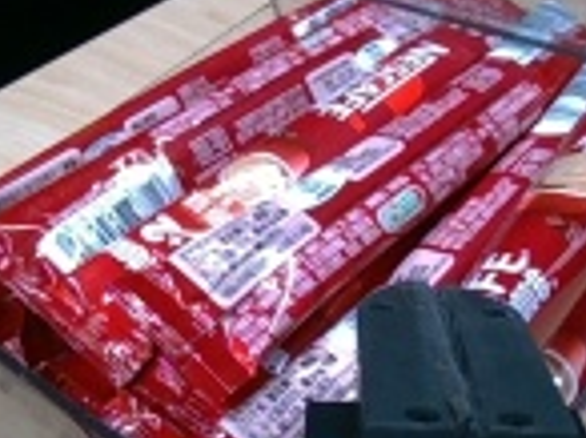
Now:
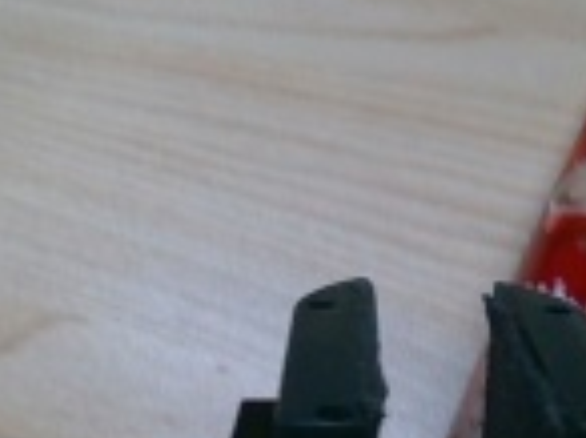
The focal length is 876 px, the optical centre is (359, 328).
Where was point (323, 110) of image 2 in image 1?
out of view
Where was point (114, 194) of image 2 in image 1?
out of view
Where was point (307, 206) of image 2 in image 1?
out of view
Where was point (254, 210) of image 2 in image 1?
out of view
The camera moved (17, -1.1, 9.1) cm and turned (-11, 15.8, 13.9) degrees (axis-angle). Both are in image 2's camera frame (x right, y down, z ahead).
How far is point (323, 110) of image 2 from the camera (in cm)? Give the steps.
Same point in image 1: out of view, so can't triangulate
Depth by eye ≈ 18.0 cm
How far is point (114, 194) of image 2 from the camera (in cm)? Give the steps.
Same point in image 1: out of view, so can't triangulate
Depth by eye ≈ 17.1 cm
